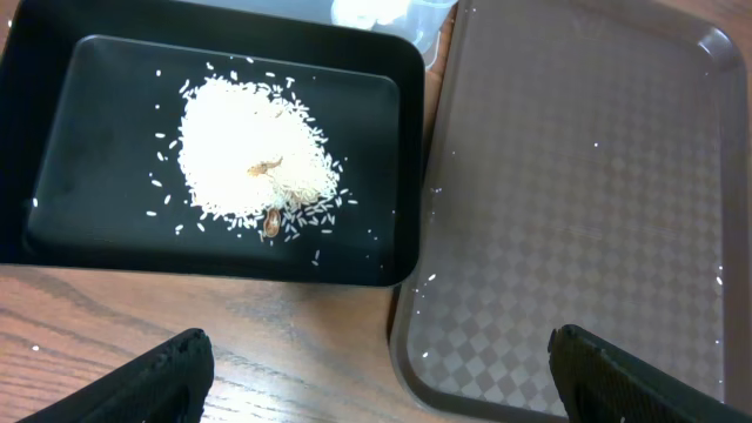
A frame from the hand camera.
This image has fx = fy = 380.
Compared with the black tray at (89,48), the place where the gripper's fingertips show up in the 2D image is lower.
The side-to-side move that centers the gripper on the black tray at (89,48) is 21.7 cm to the left.
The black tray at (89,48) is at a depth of 28.3 cm.
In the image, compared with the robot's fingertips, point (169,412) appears lower.
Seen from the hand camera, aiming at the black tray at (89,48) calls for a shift up.
